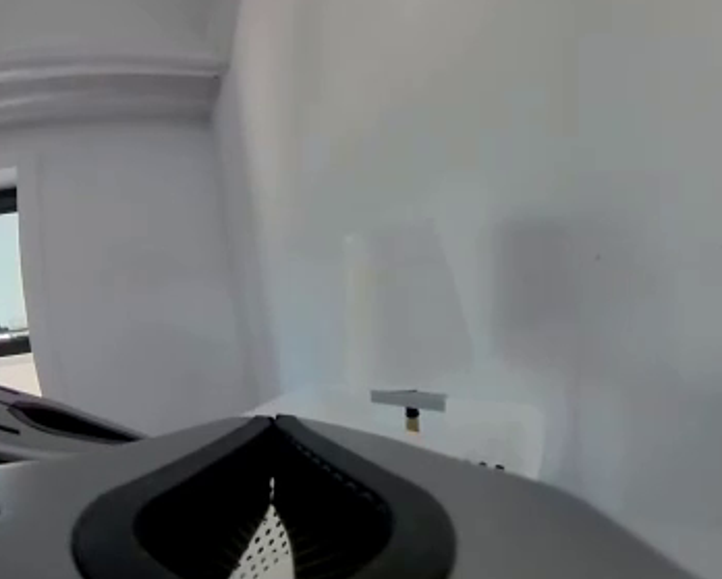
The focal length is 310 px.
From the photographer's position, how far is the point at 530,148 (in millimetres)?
357

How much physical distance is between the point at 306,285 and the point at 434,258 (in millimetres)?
564

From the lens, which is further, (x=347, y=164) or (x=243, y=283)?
(x=243, y=283)

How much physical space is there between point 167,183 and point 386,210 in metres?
1.286

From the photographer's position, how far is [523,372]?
0.424 metres

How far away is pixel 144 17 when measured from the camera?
106.7 cm

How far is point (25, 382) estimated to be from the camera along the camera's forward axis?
39.59 inches

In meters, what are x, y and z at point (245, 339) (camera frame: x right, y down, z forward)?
(-0.560, 0.255, 1.472)

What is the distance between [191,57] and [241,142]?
0.439 meters

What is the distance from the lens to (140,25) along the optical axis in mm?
1057

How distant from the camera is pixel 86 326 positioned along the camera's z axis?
1.077 metres

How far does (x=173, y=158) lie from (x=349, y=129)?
3.958ft

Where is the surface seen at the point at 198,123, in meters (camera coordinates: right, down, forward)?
(-0.834, -0.892, 1.375)

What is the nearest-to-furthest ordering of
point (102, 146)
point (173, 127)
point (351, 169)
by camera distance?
point (351, 169)
point (102, 146)
point (173, 127)

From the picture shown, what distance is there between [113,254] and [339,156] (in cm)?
121.1

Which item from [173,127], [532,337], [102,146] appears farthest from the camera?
[173,127]

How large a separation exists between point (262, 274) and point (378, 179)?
71.0 centimetres

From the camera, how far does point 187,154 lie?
1.353 m

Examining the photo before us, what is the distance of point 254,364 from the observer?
1.433 metres

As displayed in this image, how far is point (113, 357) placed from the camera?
115.3 cm

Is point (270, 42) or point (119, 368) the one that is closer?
point (270, 42)

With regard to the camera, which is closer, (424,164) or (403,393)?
(403,393)

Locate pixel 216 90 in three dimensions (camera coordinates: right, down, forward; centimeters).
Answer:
(-64.9, -95.9, 121.2)
